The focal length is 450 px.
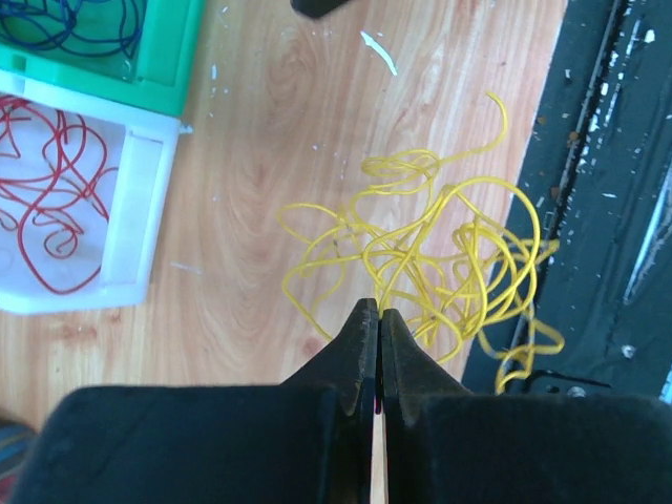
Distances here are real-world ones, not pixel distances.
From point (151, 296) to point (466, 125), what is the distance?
24.9 cm

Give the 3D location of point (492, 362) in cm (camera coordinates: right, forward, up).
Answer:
(12.3, 34.3, -8.7)

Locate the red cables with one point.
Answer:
(24, 201)

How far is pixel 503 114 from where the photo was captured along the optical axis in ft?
0.957

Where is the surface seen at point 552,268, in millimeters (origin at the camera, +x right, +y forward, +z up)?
(157, 313, -12)

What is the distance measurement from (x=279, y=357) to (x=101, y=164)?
177 millimetres

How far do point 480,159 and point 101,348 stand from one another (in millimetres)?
302

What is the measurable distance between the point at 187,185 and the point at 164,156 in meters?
0.038

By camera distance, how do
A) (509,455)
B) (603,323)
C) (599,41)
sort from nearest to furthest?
(509,455) < (599,41) < (603,323)

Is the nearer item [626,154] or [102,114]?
[102,114]

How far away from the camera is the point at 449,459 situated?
0.101 feet

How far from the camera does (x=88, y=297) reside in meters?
0.279

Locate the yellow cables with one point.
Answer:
(434, 264)

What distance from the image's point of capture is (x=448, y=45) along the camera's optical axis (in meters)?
0.285

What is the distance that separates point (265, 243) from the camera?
1.053 ft

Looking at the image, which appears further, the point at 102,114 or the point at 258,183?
the point at 258,183

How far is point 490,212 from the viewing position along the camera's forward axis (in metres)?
0.306

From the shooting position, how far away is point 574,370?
324mm

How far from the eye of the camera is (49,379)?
35.3cm
